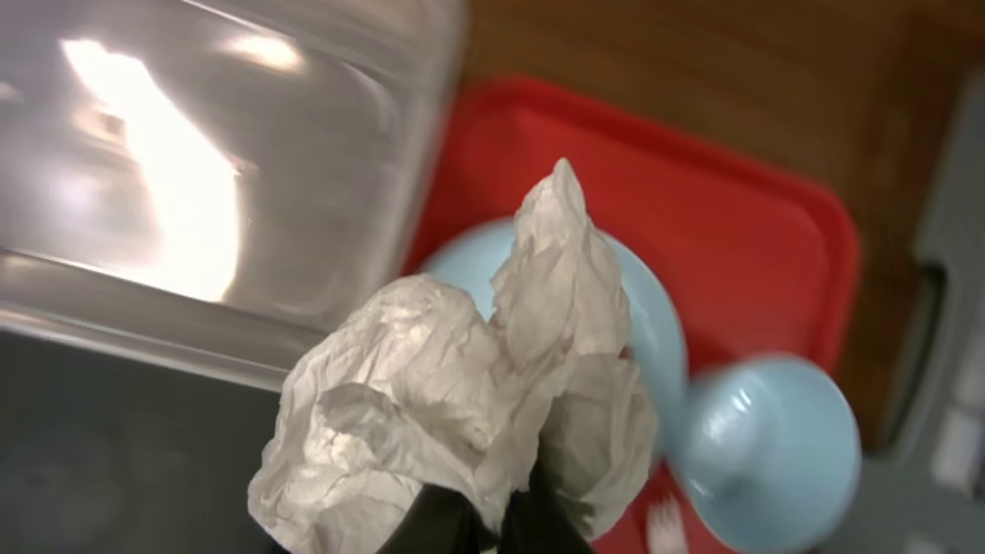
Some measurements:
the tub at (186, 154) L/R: left
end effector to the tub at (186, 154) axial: 21.0 cm
